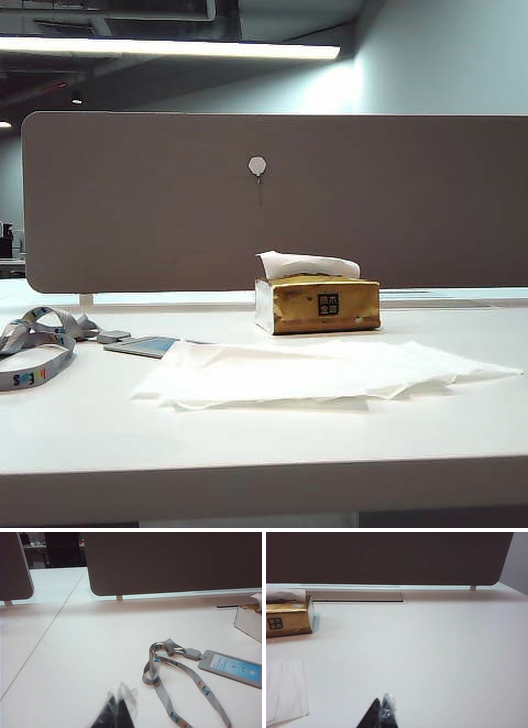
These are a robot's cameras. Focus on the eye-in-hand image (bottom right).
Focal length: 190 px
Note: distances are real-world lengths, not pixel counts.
how far is it the point at (317, 605) to the point at (458, 699)

around 47.5 cm

Is the point at (446, 692) nearer the camera than the tissue box @ (288, 619) is? Return a boolean.

true

How far is the point at (289, 708) from where the picture was taken?

around 25.3 cm

Give me the range from the camera to the point at (268, 667).

around 32.1 cm

depth from camera for the point at (511, 696)

around 29.4 cm

Camera distance of the point at (317, 605)?

around 56.7 cm

Estimate depth: the point at (458, 699).

around 28.5 cm

From the camera, how far is the point at (285, 670)?

around 31.9 cm

